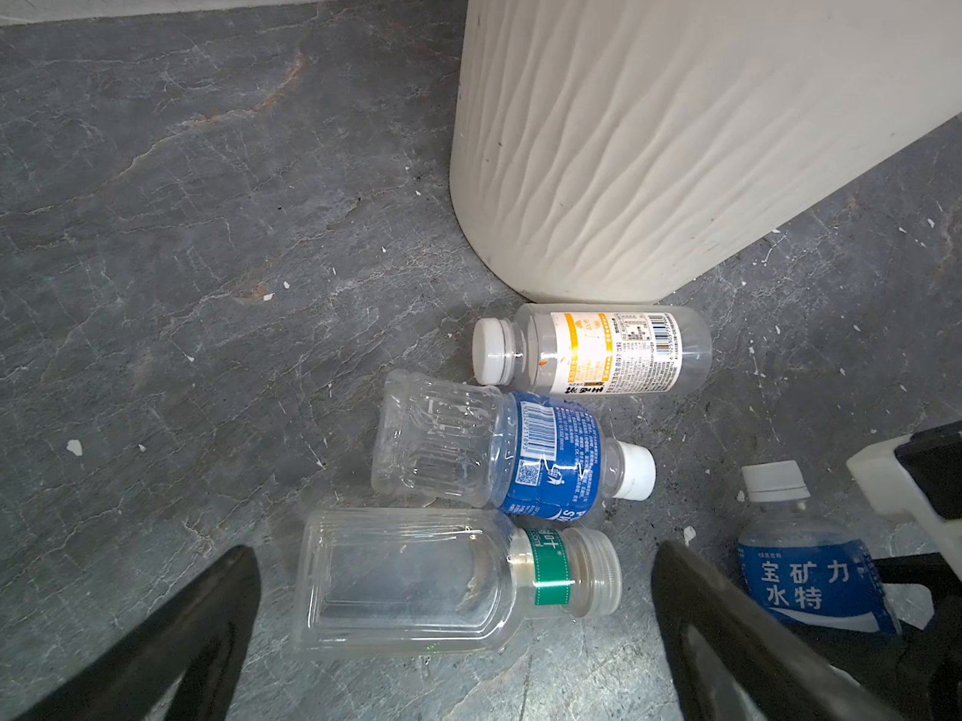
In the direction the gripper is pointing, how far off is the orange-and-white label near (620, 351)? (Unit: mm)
roughly 153 mm
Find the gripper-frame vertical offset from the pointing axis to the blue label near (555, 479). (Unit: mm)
down: 63 mm
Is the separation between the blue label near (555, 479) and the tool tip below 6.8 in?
yes
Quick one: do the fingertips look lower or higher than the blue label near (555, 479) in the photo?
lower
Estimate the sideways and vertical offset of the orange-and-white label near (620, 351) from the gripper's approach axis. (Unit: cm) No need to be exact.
right: 10 cm; down: 3 cm
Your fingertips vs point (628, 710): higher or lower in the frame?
higher
